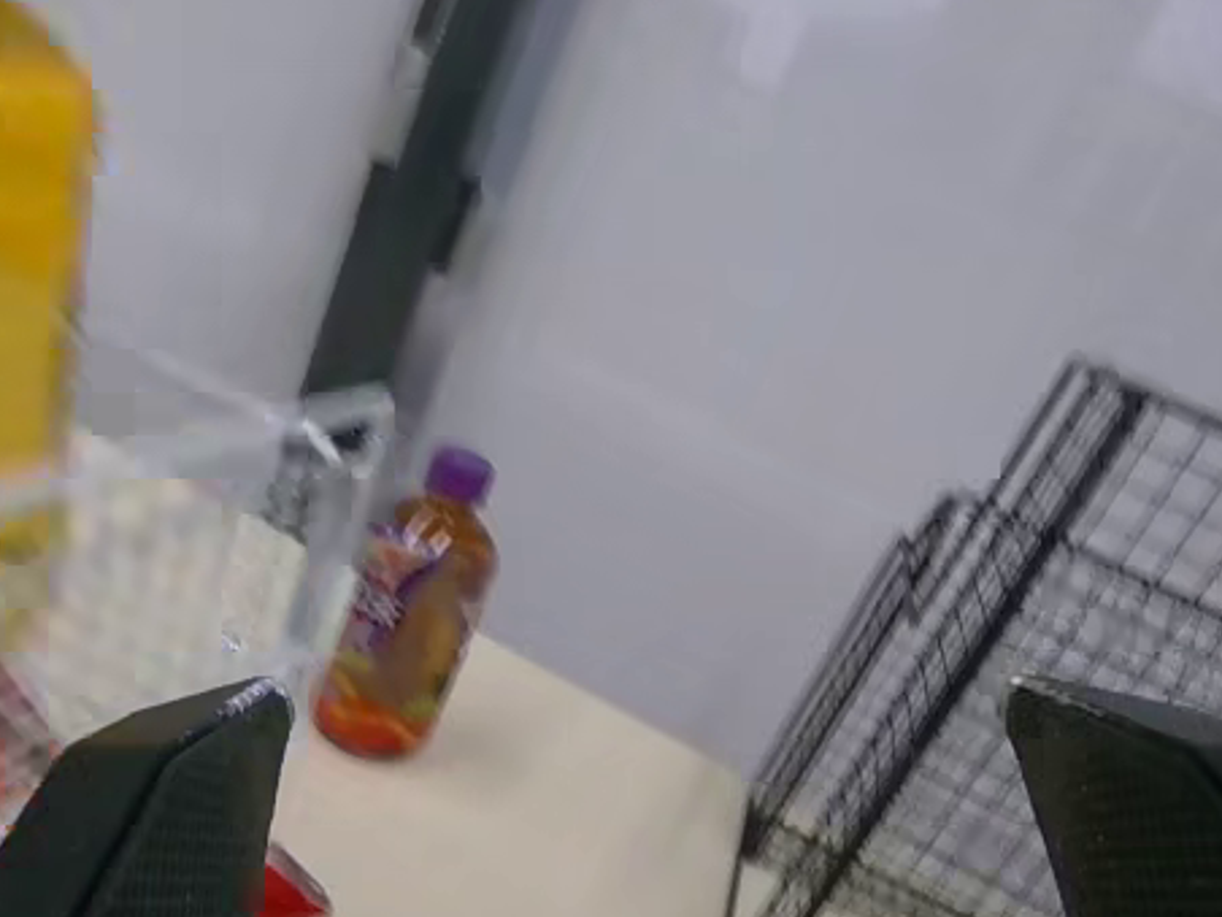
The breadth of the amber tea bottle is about 5.4 centimeters.
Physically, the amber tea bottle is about 15.1 centimeters in length.
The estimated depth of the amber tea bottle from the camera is 46.1 centimeters.
